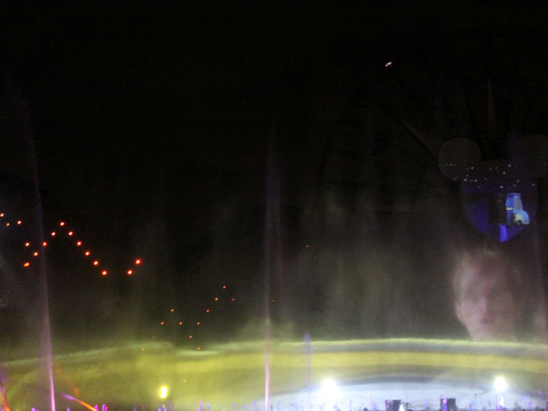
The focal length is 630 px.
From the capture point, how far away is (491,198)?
13.3m

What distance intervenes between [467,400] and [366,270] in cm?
815

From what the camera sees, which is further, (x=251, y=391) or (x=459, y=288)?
(x=251, y=391)

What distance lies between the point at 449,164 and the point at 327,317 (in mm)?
20739

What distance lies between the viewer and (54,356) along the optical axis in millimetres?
37018

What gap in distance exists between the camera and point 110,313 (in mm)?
40283

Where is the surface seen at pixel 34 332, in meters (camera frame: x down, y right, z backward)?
(7.10, -13.26, -35.85)

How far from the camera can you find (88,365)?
39.0 meters

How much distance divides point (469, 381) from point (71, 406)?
2277 centimetres

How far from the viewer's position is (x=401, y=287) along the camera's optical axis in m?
30.5

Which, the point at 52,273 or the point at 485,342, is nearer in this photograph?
the point at 485,342

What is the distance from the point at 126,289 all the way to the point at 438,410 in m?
20.9

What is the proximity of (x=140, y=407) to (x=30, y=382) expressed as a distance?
275 inches

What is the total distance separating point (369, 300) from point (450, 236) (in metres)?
5.73

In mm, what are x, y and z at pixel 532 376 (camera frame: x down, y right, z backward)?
(8282, 12485, -29485)

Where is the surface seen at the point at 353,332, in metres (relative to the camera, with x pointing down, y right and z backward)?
(6.64, 4.15, -32.45)

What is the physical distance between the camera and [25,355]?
3550 cm

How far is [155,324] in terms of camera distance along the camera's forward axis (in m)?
42.2

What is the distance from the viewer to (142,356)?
137 ft

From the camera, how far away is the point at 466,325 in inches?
1150
